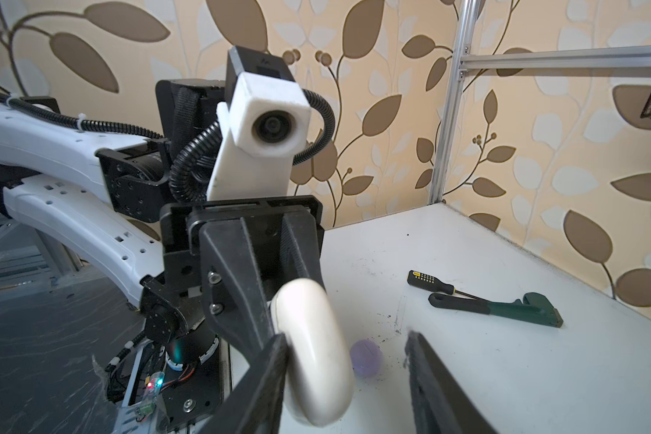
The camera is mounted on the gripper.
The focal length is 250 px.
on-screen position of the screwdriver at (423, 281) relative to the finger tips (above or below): above
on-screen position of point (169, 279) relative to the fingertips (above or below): above
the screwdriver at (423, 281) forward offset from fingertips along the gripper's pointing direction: 32 cm
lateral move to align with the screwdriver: 16 cm right
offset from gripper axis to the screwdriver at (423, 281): 16 cm right, 27 cm down
